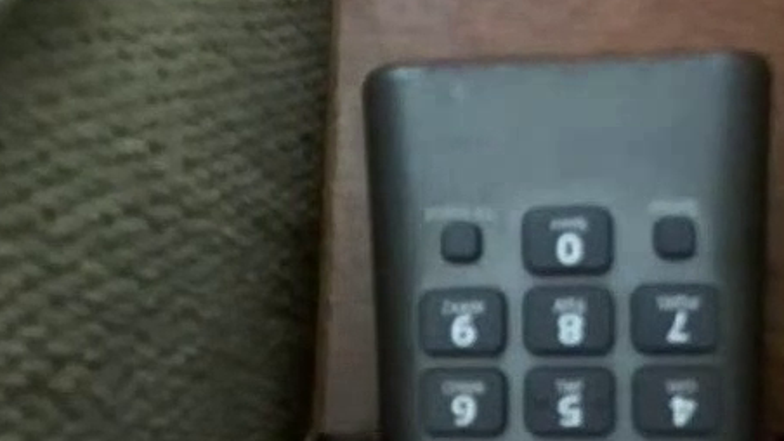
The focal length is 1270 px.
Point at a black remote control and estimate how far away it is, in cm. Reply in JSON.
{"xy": [566, 172], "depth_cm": 15.4}
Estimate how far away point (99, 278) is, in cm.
13.8
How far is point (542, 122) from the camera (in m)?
0.155
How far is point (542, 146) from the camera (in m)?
0.155
